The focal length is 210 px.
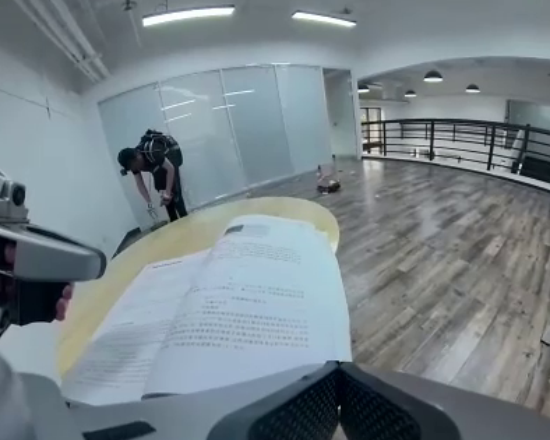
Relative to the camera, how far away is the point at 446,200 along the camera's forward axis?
6.417 feet

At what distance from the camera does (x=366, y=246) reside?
1.516 meters

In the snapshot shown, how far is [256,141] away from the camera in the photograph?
4.368 metres

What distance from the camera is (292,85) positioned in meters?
4.323

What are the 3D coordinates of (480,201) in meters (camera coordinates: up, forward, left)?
(0.339, 1.733, -2.320)

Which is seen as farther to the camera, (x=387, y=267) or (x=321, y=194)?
(x=321, y=194)

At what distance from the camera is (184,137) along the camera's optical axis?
3.871 m

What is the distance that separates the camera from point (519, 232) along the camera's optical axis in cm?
105.7

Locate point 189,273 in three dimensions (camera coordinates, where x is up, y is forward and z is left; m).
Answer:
(-0.072, 0.306, 0.127)

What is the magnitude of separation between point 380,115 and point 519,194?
567.8cm

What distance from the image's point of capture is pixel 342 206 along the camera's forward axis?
2443 mm

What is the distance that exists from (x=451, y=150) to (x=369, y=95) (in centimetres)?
386.9

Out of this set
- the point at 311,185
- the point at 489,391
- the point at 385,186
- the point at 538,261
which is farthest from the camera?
the point at 311,185

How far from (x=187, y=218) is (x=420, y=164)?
15.490ft

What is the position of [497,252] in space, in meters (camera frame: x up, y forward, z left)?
(-0.159, 0.974, -1.580)

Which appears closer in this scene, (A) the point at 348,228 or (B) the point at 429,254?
(B) the point at 429,254

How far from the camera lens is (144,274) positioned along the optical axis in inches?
13.54

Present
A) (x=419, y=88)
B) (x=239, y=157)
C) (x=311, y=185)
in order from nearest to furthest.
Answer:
(x=311, y=185) < (x=239, y=157) < (x=419, y=88)

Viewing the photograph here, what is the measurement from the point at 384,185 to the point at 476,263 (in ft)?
6.874

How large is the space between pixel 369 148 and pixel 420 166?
7.133 feet

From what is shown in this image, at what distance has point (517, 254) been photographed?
871 mm

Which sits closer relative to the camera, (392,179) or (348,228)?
(348,228)

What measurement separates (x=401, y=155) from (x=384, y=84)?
9.993 feet
